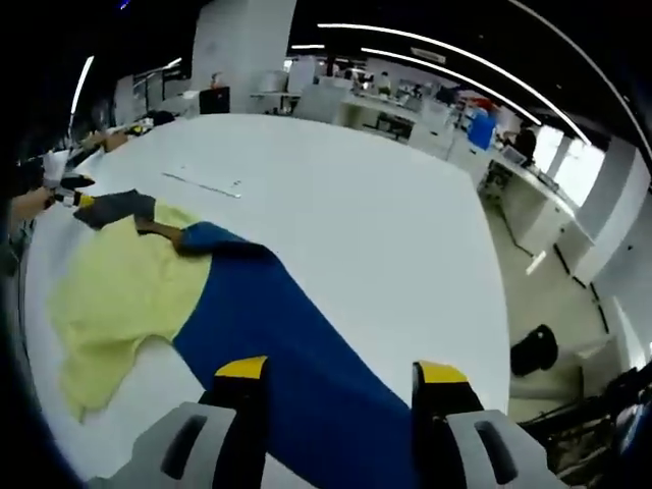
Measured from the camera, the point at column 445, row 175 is 54.4 centimetres away.
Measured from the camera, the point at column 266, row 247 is 25.3 centimetres away.
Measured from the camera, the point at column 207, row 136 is 55.2 centimetres away.
